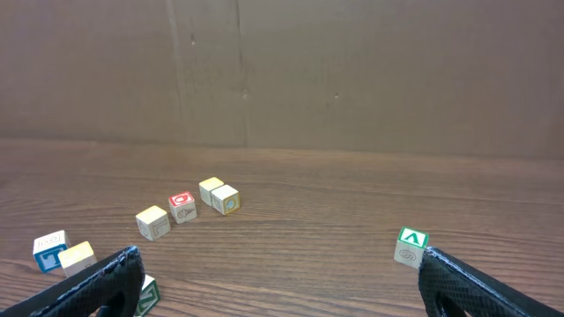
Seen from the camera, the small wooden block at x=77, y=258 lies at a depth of 31 cm.
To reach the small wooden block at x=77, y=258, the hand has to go left.
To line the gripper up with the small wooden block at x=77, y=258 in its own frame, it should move 22 cm to the left and 16 cm down.
